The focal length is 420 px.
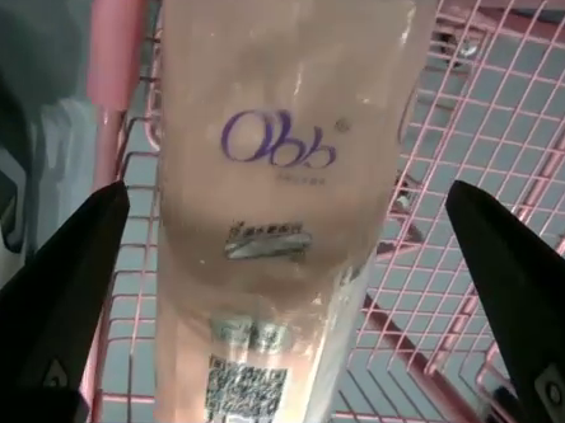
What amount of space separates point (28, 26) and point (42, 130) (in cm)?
18.7

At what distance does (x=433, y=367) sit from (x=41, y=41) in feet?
2.52

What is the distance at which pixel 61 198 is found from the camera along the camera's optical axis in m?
0.84

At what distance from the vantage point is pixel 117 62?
113mm

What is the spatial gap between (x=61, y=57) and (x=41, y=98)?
0.09m

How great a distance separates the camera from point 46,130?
759mm

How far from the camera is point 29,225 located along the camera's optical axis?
33.33 inches

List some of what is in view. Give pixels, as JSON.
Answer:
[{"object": "wrapped paper-roll pack", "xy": [280, 211]}, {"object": "pink wire cart", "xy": [509, 122]}]

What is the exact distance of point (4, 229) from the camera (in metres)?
0.64

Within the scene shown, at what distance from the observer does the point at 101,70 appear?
114 millimetres

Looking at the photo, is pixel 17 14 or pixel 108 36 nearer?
pixel 108 36

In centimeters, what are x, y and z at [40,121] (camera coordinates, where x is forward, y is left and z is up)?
(74.7, 45.7, 17.0)

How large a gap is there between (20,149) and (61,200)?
0.14 meters

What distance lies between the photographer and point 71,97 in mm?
738

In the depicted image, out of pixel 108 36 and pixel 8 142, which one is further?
pixel 8 142

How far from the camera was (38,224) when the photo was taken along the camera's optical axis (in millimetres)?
864

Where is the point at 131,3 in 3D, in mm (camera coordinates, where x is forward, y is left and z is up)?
(107, 40, 55)
